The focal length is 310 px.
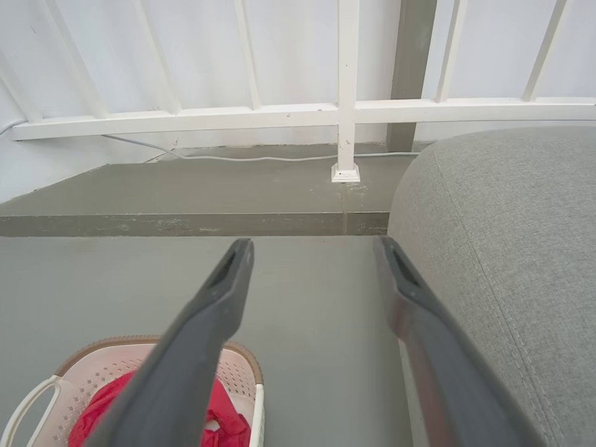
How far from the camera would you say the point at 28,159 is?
0.807 metres

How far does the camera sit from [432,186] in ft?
1.147

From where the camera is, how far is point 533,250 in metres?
0.234

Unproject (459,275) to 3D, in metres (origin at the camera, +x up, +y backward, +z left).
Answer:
(-0.045, -0.262, -0.140)

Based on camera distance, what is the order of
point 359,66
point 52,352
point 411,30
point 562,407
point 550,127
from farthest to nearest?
point 359,66 → point 411,30 → point 52,352 → point 550,127 → point 562,407

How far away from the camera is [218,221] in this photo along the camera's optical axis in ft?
2.364

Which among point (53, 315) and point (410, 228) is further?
point (53, 315)

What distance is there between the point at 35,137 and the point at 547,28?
1164mm

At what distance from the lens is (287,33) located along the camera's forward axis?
77.4cm

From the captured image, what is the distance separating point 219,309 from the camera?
78 mm

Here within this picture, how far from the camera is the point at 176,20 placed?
769 mm

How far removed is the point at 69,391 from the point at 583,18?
1.052m

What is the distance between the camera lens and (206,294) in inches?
3.23

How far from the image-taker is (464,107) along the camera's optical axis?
2.058 feet

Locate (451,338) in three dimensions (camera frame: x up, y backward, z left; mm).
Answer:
(-26, -68, -35)

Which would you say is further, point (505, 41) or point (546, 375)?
point (505, 41)

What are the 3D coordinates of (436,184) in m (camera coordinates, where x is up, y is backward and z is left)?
(0.044, -0.345, -0.158)

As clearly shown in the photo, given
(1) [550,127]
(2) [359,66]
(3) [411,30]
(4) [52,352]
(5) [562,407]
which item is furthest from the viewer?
(2) [359,66]

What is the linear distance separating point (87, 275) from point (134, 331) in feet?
0.731

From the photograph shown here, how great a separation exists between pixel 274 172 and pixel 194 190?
0.212 m

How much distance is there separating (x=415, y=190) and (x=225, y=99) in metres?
0.678

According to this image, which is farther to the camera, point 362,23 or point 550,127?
point 362,23

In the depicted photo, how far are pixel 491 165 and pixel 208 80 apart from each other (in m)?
0.784
